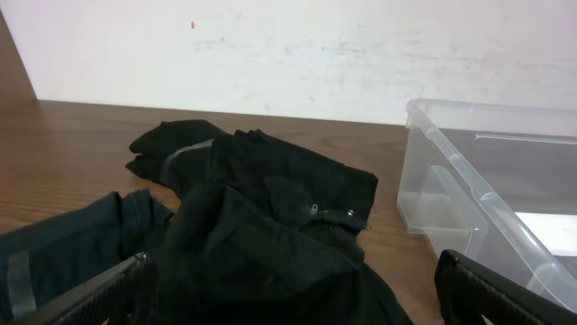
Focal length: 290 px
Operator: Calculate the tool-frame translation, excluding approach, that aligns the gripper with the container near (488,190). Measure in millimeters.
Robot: right 131 and down 28
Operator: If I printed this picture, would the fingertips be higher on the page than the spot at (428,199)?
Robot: no
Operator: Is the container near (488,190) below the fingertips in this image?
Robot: no
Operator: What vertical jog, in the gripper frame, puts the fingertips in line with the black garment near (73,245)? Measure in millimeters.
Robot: down 101
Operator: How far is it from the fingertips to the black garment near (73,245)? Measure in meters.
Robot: 0.24
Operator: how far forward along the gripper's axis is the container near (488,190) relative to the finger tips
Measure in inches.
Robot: 4
